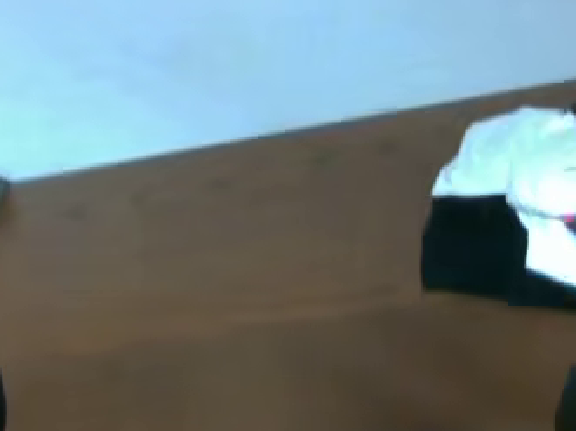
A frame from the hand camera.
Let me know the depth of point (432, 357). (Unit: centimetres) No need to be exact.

48

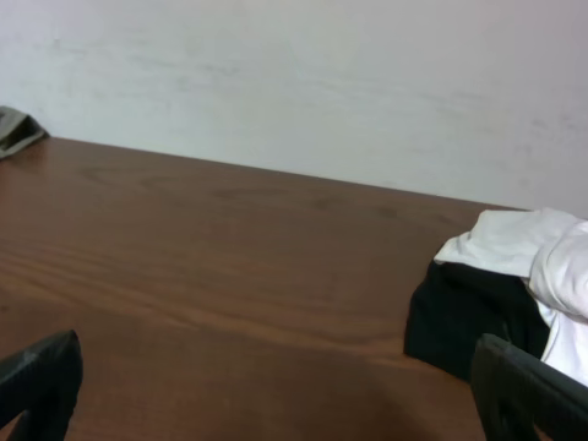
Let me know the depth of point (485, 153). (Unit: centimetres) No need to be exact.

59

